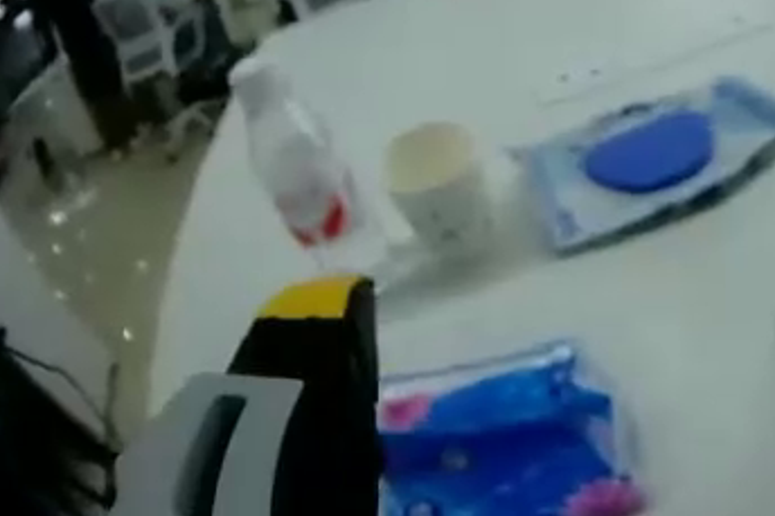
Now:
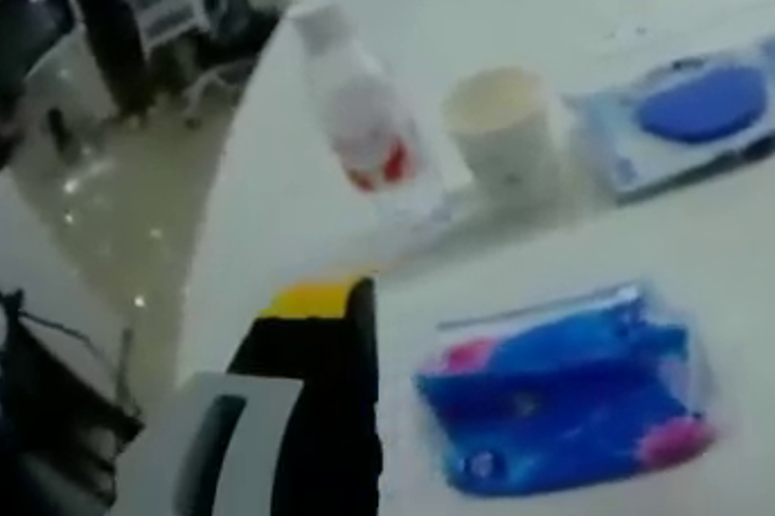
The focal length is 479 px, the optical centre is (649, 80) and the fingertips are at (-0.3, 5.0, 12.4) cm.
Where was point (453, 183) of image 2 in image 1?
[396, 237]
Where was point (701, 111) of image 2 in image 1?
[647, 161]
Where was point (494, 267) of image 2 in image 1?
[435, 321]
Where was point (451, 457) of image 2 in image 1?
[391, 505]
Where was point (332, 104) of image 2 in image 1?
[272, 164]
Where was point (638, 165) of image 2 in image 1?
[580, 218]
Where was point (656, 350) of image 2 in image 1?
[585, 412]
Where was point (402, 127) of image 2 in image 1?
[339, 185]
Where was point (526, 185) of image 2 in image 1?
[463, 241]
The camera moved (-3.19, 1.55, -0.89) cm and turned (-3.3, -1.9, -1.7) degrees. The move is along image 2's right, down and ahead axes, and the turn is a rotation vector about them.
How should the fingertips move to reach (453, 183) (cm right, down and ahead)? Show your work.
Match in image 1: (396, 237)
Lens distortion: too large to triangulate
Depth ≈ 33.8 cm
Right of the camera ≈ -14.9 cm
Down from the camera ≈ 7.9 cm
Offset = (right, down, depth) − fingertips = (-14.9, 7.9, 33.8) − (-0.3, 5.0, 12.4) = (-14.6, 2.9, 21.4) cm
Would the fingertips close on that exact spot? no
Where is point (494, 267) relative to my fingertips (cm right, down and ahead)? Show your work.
Match in image 1: (435, 321)
Lens distortion: too large to triangulate
Depth ≈ 27.5 cm
Right of the camera ≈ -9.8 cm
Down from the camera ≈ 11.8 cm
Offset = (right, down, depth) − fingertips = (-9.8, 11.8, 27.5) − (-0.3, 5.0, 12.4) = (-9.5, 6.8, 15.1) cm
Would the fingertips close on that exact spot? no
